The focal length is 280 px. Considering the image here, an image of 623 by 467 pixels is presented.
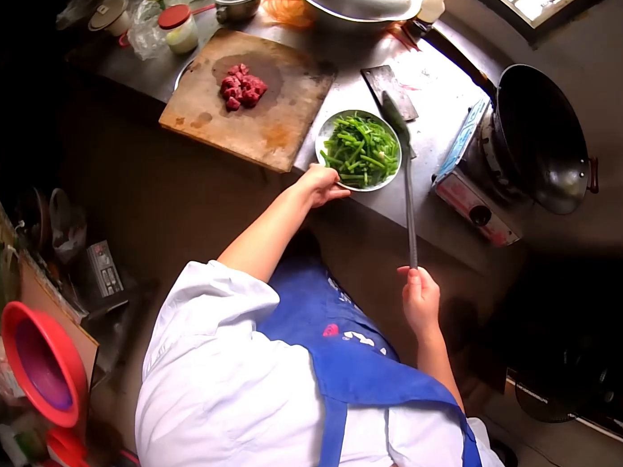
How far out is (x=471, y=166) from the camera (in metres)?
0.528

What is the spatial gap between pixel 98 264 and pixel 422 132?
1392 millimetres

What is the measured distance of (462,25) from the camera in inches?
24.89

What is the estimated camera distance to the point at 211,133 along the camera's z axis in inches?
21.76

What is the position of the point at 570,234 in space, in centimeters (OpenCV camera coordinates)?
(193.2, 2.3, 137.1)

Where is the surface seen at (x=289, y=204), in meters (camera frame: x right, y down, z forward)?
(-0.036, -0.047, 0.450)

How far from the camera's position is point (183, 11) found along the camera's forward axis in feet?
1.386

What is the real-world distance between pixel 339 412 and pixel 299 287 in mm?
378

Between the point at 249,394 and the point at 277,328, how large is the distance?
0.796ft

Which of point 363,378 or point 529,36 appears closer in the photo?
point 363,378

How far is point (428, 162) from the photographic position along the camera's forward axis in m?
0.623

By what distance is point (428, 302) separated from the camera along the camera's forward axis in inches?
16.51

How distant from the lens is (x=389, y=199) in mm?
604

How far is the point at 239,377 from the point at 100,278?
119.1cm

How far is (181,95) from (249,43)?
0.700 ft

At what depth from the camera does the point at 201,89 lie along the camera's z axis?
21.83 inches

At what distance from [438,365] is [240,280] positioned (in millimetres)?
347

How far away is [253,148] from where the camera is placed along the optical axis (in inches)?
22.12

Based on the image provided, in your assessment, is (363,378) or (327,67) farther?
(327,67)

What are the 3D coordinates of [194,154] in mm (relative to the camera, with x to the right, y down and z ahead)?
(-802, -526, 1688)
